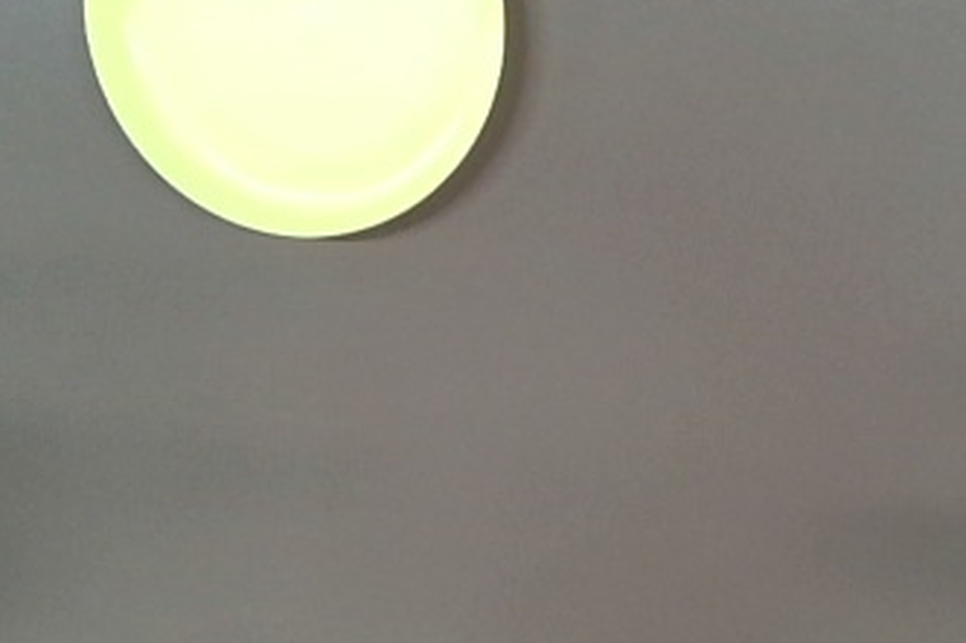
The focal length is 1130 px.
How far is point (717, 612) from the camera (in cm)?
56.1
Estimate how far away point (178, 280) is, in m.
0.536
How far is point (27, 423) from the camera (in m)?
0.564
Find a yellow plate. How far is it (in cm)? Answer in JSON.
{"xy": [295, 7], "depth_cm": 49.2}
